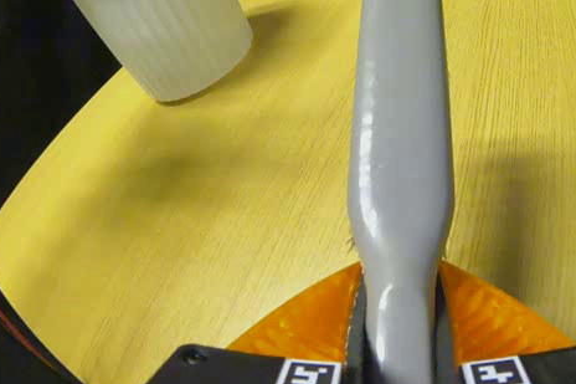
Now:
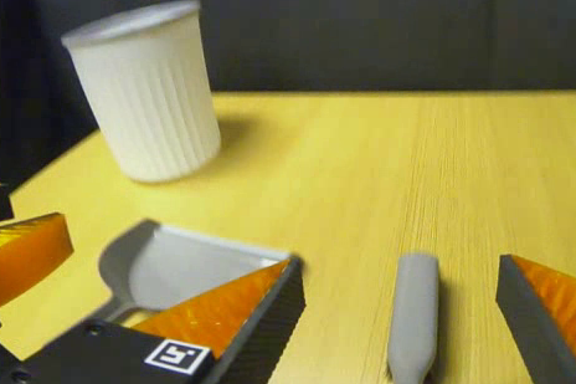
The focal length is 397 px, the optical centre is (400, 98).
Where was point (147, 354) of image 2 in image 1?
on the gripper
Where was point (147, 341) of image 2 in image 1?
on the gripper
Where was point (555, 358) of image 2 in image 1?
on the gripper
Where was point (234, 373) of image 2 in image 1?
on the gripper
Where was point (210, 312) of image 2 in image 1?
on the gripper
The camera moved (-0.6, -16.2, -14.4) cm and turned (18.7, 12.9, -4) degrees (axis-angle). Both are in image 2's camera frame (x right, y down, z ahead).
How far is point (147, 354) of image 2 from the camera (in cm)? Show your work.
In image 1: it moves with the camera, so can't triangulate
Depth by eye ≈ 6.0 cm
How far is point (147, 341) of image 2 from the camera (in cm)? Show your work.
In image 1: it moves with the camera, so can't triangulate
Depth by eye ≈ 6.6 cm
